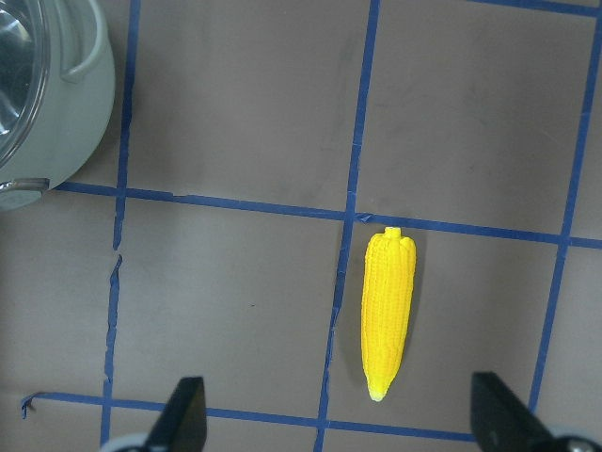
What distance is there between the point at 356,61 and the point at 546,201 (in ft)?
0.82

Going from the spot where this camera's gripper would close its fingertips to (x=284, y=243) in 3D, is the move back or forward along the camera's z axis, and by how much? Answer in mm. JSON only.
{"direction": "forward", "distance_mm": 308}

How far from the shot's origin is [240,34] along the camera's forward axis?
0.44 m

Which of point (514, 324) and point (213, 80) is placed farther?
point (514, 324)

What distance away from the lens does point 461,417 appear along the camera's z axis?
1.629ft

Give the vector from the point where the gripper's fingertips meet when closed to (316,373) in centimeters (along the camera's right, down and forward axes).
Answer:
(0.4, 10.5, 32.7)

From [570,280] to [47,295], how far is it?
1.872ft

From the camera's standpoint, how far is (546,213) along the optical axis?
18.42 inches

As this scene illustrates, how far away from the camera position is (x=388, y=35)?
1.454ft

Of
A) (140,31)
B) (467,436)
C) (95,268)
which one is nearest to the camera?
(140,31)

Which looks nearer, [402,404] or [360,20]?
[360,20]

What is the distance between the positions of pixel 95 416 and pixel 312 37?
47.6 cm

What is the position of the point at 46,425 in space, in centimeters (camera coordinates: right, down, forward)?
(-28.9, 22.3, 49.0)

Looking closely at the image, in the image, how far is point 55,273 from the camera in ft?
1.54

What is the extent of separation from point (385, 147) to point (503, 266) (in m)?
0.18

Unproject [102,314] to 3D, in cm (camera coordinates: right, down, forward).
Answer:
(-21.7, 9.4, 47.5)

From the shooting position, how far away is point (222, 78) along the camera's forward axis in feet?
1.47

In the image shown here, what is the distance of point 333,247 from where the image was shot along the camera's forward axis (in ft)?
1.54

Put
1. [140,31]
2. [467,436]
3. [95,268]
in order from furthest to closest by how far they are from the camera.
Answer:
[467,436] > [95,268] > [140,31]

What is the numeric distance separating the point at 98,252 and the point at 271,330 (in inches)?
8.02

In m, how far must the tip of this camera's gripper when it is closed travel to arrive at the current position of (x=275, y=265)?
0.31

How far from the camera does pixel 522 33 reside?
17.50 inches

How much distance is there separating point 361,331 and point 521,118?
279 mm

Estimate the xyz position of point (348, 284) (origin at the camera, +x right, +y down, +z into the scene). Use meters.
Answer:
(0.050, 0.062, 0.475)

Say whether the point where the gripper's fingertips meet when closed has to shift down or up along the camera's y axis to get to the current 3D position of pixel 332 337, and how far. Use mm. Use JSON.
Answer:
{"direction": "down", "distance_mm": 64}

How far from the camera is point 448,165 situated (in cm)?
46.0

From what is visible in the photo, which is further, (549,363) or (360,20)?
(549,363)
